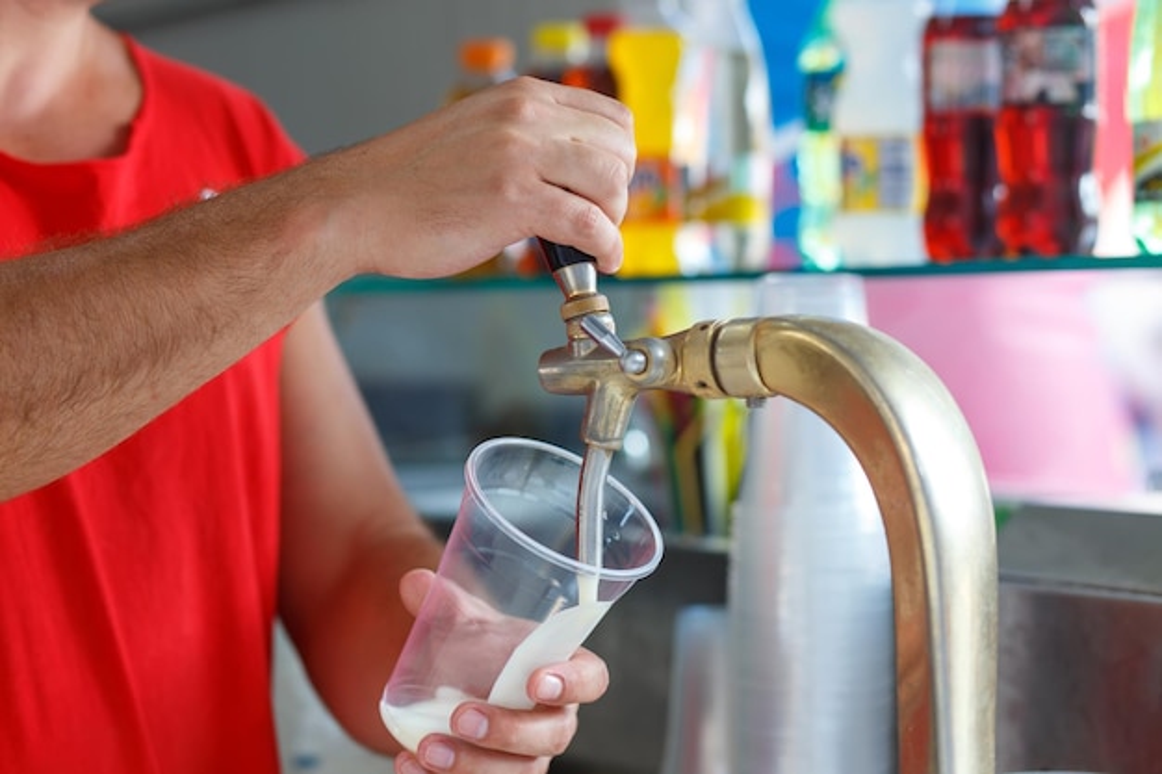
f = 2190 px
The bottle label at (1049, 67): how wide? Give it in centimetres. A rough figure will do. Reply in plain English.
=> A grasp on the bottle label at (1049, 67) requires a jaw opening of about 5 centimetres.
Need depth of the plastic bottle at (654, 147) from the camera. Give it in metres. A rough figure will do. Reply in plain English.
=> The estimated depth of the plastic bottle at (654, 147) from the camera is 1.67 metres.
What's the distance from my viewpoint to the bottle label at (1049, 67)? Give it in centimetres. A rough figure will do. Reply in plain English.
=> The bottle label at (1049, 67) appears at a camera distance of 136 centimetres.
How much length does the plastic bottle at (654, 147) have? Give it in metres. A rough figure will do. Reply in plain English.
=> Based on the photo, the length of the plastic bottle at (654, 147) is estimated at 0.19 metres.
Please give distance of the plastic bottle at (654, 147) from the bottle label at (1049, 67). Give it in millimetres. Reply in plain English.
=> Between the plastic bottle at (654, 147) and the bottle label at (1049, 67), the distance is 389 millimetres.
